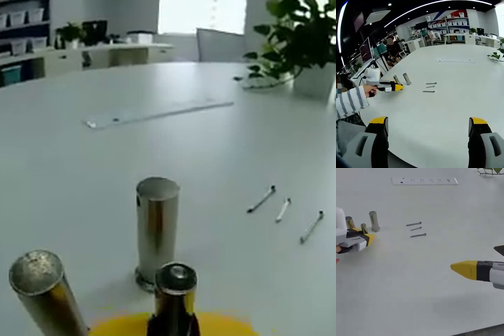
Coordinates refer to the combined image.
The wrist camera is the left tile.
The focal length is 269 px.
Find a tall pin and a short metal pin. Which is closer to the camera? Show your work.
Tall pin: at (158, 225), depth ≈ 12.2 cm
Short metal pin: at (174, 296), depth ≈ 8.4 cm
Comparison: 8.4 < 12.2
Answer: short metal pin
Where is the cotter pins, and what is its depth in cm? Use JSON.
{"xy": [284, 209], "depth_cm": 21.9}
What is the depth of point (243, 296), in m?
0.148
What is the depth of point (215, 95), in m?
0.566
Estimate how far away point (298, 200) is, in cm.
23.5
